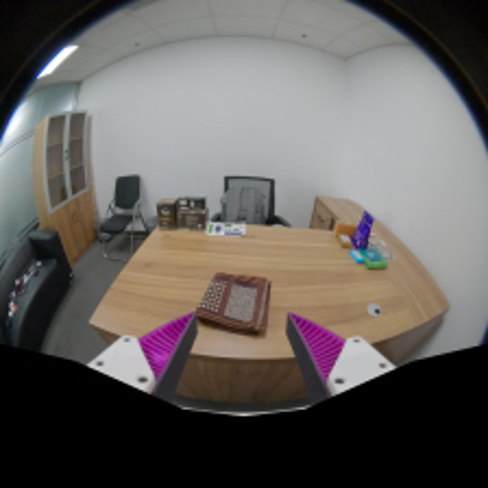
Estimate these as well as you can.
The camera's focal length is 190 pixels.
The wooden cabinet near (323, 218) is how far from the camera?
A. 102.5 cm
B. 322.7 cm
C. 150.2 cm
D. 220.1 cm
C. 150.2 cm
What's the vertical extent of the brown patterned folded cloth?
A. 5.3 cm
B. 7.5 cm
A. 5.3 cm
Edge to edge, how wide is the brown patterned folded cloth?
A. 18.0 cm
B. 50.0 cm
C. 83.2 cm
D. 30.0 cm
A. 18.0 cm
